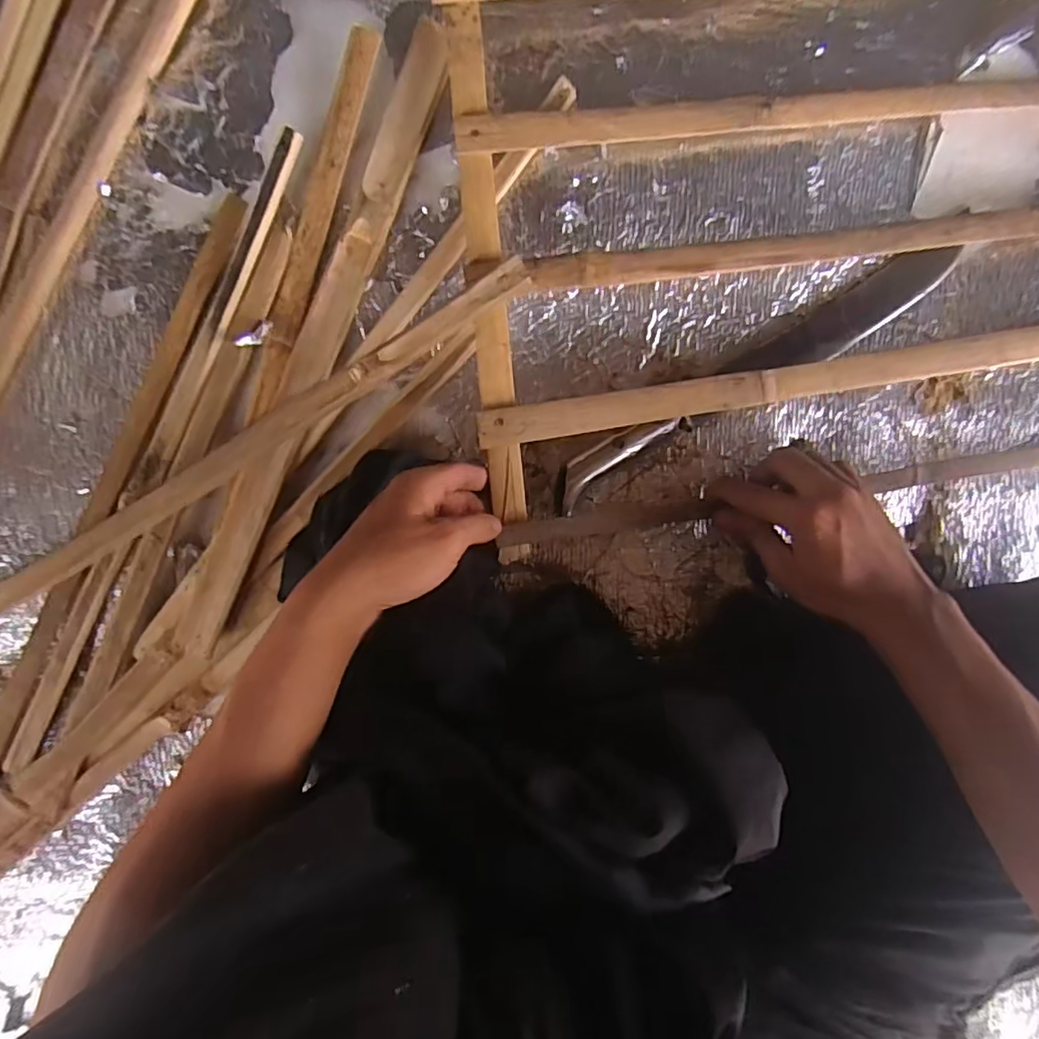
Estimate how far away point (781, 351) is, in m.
0.446
